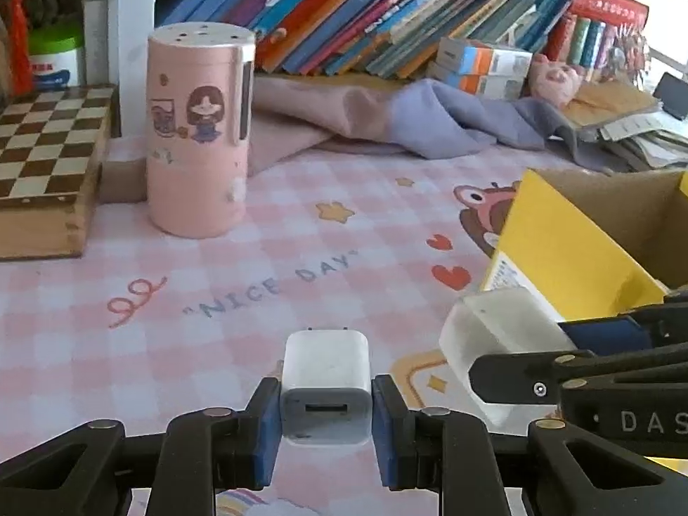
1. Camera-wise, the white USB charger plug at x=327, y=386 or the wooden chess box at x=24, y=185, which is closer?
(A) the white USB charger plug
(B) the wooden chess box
(A)
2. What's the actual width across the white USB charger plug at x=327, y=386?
24 millimeters
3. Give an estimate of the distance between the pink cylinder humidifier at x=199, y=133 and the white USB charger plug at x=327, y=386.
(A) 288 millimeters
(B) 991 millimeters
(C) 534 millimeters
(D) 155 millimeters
(A)
